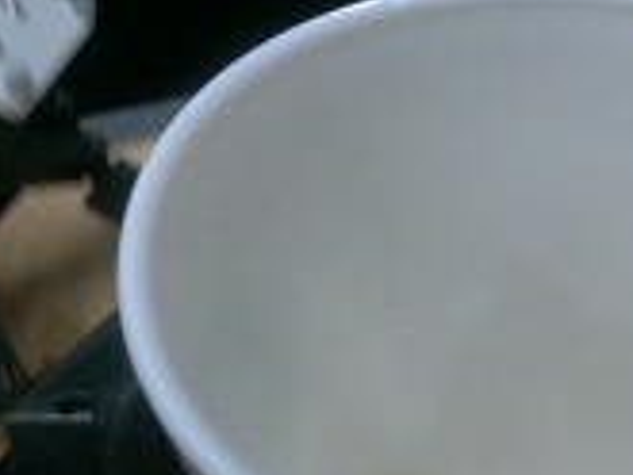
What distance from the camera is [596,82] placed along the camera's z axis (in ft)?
0.331

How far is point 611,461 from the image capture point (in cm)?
13.7

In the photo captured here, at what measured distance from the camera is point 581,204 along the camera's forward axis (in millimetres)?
113

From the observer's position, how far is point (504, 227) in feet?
0.382

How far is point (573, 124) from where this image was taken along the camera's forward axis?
0.105 meters

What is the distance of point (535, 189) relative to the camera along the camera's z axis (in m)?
0.113

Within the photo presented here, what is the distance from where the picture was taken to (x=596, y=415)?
0.439 feet

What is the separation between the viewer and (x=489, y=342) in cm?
13.0
